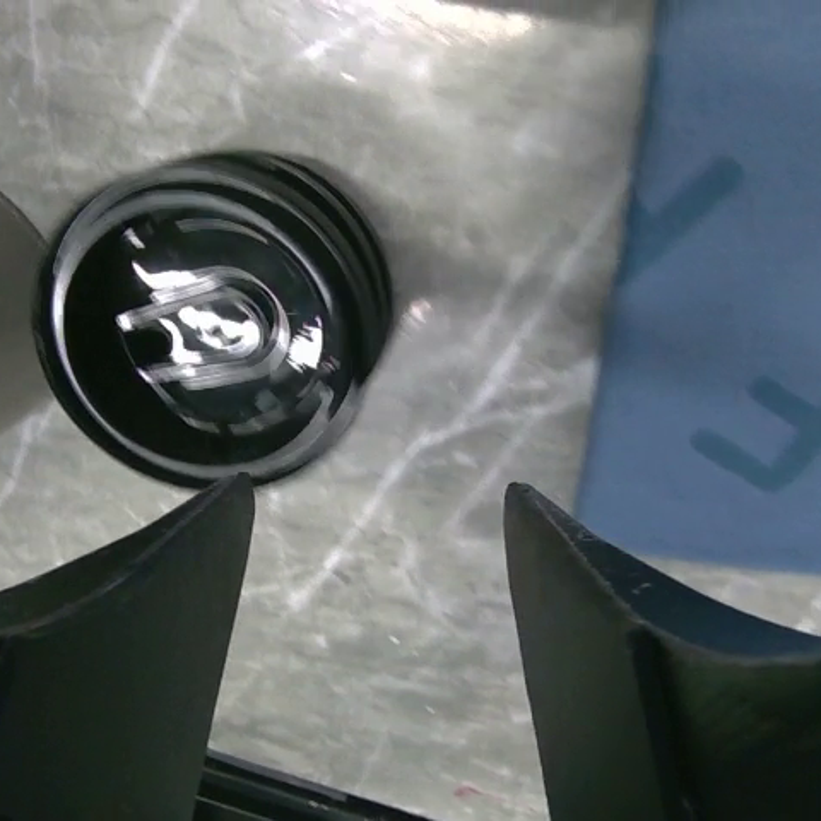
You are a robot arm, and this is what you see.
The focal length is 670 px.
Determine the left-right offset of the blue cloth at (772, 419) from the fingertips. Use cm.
right by 12.3
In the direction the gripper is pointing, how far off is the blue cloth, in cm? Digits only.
5.5
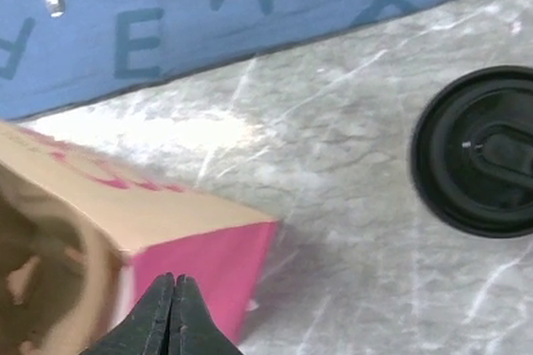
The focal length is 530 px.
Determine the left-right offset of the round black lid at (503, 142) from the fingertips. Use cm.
right by 16.1
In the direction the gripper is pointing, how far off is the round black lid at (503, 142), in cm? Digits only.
12.3
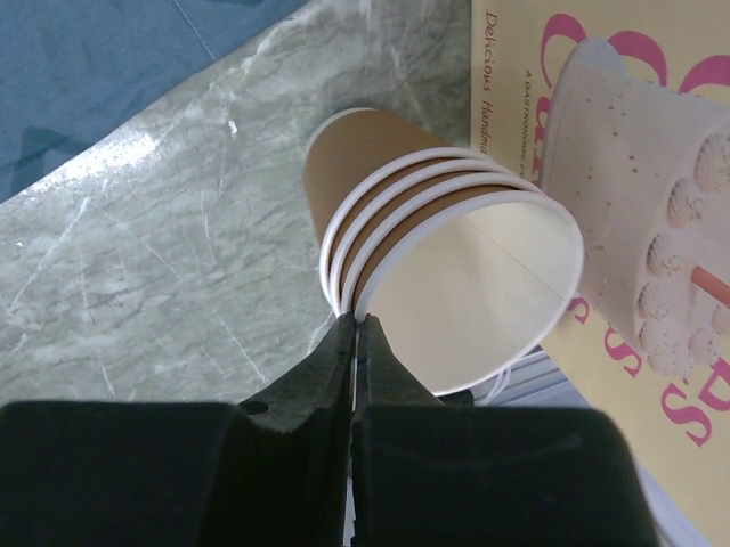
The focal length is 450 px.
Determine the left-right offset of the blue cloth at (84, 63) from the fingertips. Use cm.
left by 12.0
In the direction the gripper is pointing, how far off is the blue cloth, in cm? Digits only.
10.9
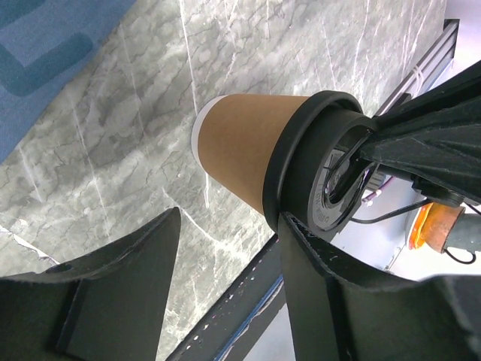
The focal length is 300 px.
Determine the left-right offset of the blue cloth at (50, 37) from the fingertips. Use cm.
left by 8.1
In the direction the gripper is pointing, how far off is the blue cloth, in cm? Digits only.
5.3
